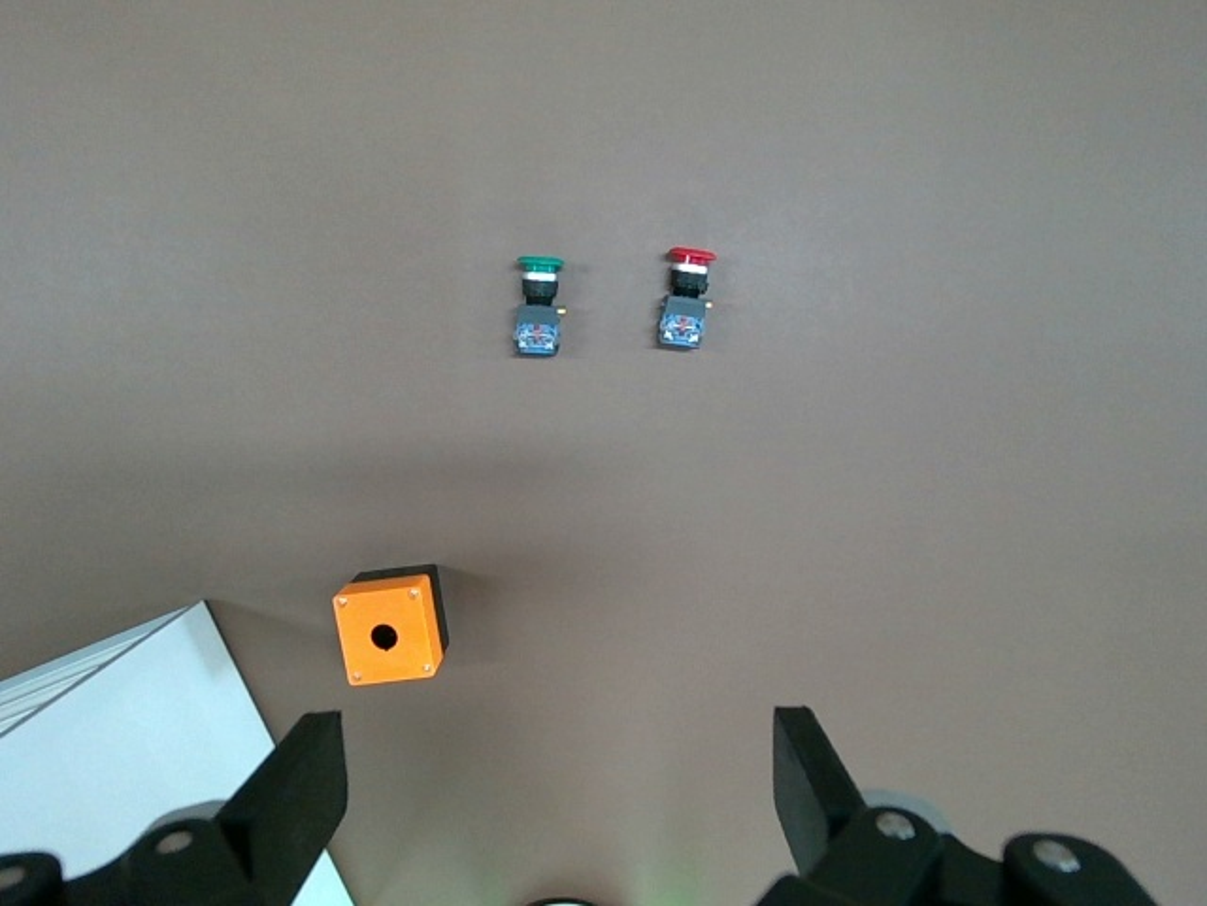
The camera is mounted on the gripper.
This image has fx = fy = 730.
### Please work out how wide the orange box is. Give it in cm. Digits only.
8.5

